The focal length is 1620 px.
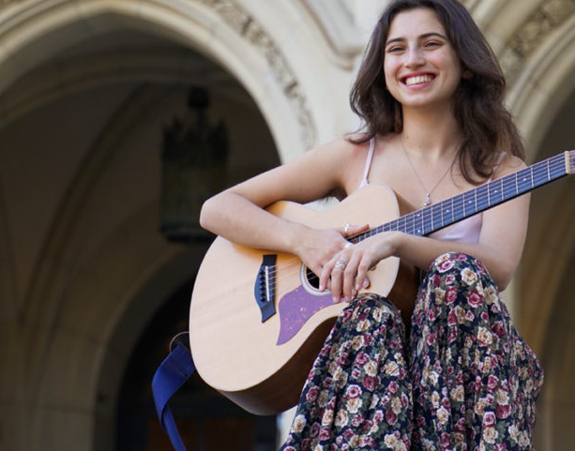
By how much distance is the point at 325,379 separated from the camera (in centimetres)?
324

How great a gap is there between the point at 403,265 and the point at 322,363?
12.0 inches

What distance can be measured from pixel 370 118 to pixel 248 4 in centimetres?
326

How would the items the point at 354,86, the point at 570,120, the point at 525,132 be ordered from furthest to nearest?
the point at 570,120
the point at 525,132
the point at 354,86

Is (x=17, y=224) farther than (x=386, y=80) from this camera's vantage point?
Yes

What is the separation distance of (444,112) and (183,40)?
3842mm

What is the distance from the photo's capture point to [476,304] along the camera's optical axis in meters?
3.20

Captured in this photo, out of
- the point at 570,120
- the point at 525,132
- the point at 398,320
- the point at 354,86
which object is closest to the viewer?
the point at 398,320

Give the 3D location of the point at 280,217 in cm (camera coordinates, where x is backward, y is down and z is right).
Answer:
(-372, -2, -1)

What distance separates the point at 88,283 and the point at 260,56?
11.2 ft

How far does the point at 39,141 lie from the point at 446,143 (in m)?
6.23

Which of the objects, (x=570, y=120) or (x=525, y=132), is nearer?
(x=525, y=132)

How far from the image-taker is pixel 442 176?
3644mm

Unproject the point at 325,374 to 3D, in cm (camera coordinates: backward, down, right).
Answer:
(-324, 30, 8)

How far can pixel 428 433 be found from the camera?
318cm

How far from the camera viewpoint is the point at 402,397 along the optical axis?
10.4ft

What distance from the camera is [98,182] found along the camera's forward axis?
32.5ft

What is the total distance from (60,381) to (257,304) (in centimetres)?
654

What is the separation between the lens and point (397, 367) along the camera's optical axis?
3.18 meters

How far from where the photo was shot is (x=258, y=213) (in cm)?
366

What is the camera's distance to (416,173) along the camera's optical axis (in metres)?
3.68

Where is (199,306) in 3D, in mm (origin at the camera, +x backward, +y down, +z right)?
(-3658, 182, -198)

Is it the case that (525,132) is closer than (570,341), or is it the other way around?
(525,132)
